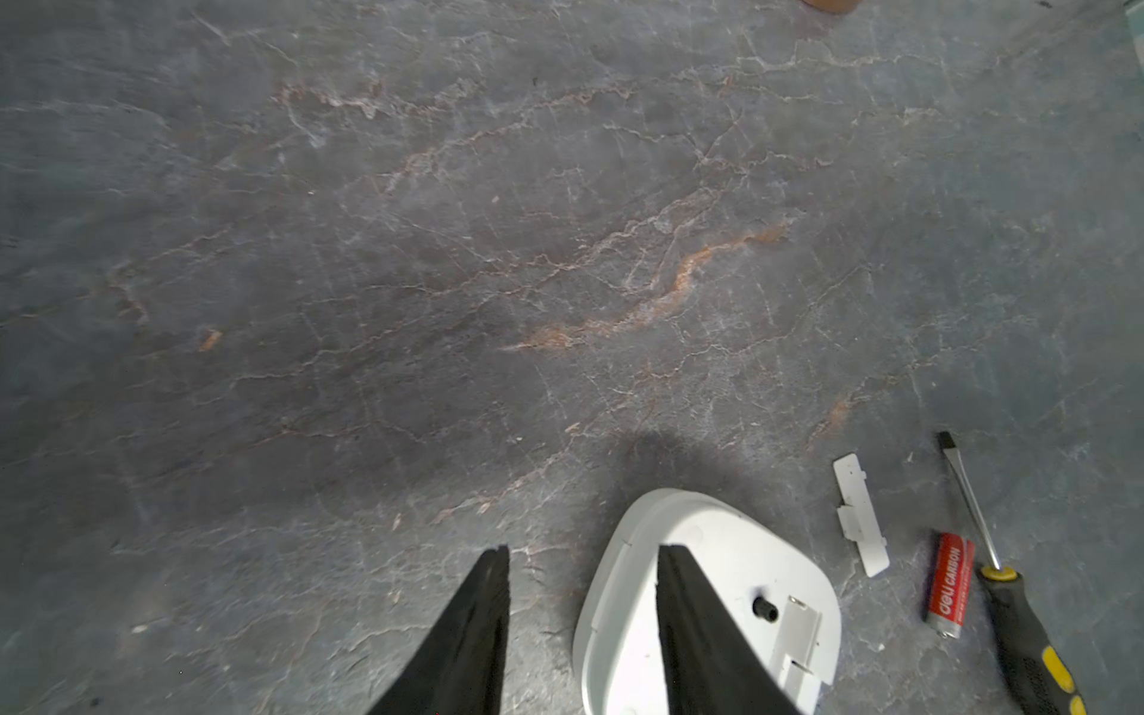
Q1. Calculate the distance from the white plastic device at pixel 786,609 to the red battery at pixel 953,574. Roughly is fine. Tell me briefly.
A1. About 14 cm apart.

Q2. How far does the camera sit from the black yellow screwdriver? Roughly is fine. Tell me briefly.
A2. Maybe 21 cm.

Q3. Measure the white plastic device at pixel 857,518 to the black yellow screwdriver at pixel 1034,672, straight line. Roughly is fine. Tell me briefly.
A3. The distance is about 13 cm.

